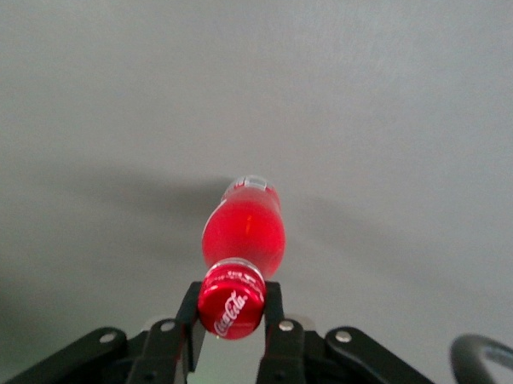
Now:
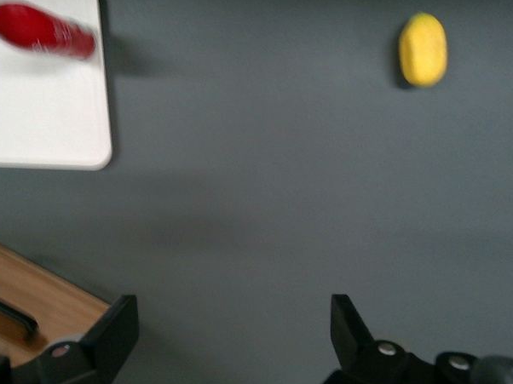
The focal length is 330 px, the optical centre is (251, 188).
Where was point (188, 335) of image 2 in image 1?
[13, 270]
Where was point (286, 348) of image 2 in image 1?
[131, 305]
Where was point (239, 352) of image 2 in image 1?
[74, 301]
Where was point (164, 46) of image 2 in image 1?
out of view
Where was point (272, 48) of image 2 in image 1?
out of view
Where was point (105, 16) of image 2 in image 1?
out of view
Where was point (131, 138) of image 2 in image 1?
out of view
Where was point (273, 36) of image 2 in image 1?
out of view
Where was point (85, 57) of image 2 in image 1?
out of view
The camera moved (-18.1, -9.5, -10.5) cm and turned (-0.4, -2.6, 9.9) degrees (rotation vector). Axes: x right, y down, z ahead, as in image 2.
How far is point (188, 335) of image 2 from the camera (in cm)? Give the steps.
Same point in image 1: (13, 270)
Lens distortion: small
Corrected for the turn = (13, 270) rotated by (0.4, 2.6, -9.9) degrees = (52, 302)
Shift in x = 52 − 188 = -136 px
Pixels from centre = 52 − 251 = -199 px
Depth = (focal length × move right − pixels from centre × move ahead) ÷ shift = (330 × (-18.1) − (-199) × (-10.5)) ÷ (-136) = (-5973 − 2089.5) ÷ (-136) = -8062.5 ÷ (-136) = 59.3 cm
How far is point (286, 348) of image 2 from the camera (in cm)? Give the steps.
Same point in image 1: (131, 305)
Lens distortion: small
Corrected for the turn = (131, 305) rotated by (0.4, 2.6, -9.9) degrees = (169, 318)
Shift in x = 169 − 286 = -117 px
Pixels from centre = 169 − 251 = -82 px
Depth = (focal length × move right − pixels from centre × move ahead) ÷ shift = (330 × (-18.1) − (-82) × (-10.5)) ÷ (-117) = (-5973 − 861) ÷ (-117) = -6834 ÷ (-117) = 58.4 cm
